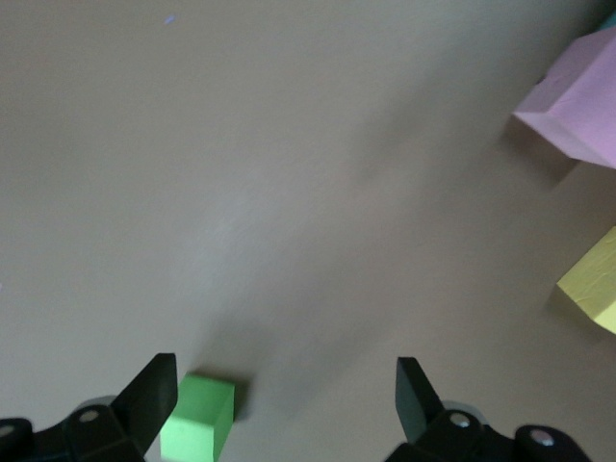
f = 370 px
1. right shift needed to reach the pink block at 570,106?
Yes
2. right shift needed to reach the yellow block at 589,283?
Yes
3. right shift needed to reach the bright green cube at 195,430?
No
4. Give the along-axis distance from the fingertip plane to the pink block at 570,106.
Approximately 7.2 cm
